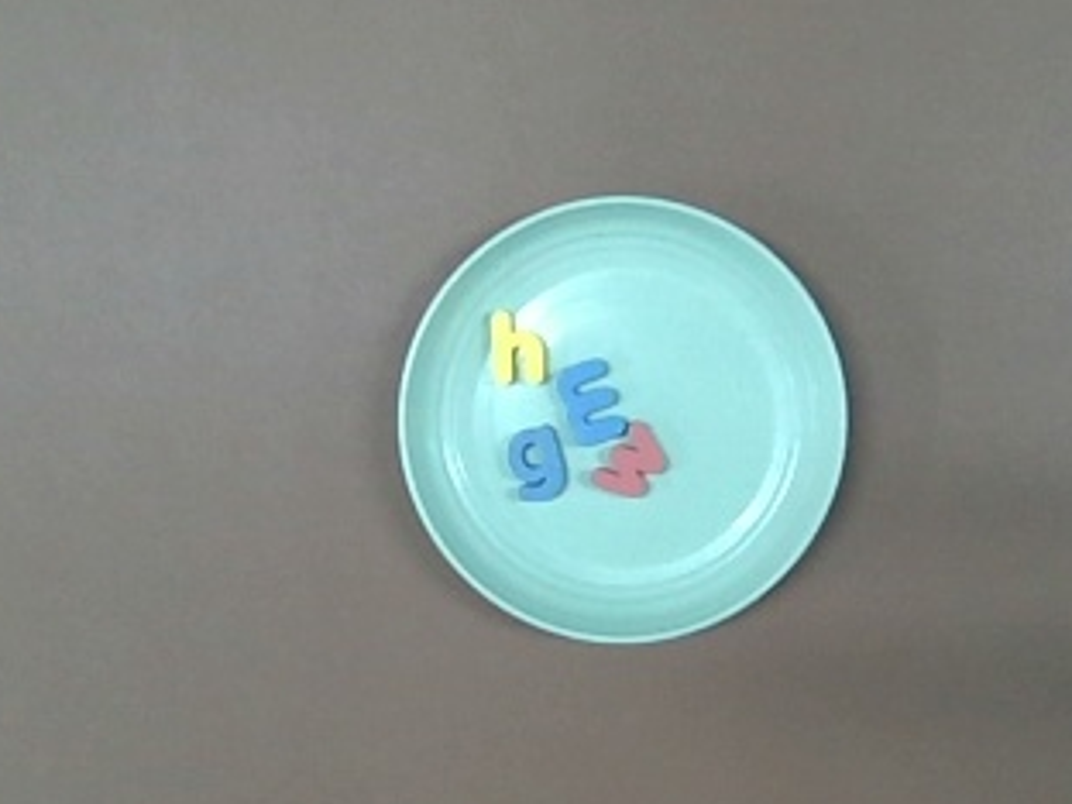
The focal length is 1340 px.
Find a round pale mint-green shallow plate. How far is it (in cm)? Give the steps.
Location: (716, 345)
Opposite edges: (400, 419), (846, 419)
Size in the image = 846 − 400 = 446 px
Physical size ≈ 20.0 cm
Depth = focal length × physical size / size in the image = 1340 × 20.0 / 446 = 60.1 cm
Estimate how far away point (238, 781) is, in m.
0.65
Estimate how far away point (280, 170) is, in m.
0.61
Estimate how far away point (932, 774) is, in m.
0.63
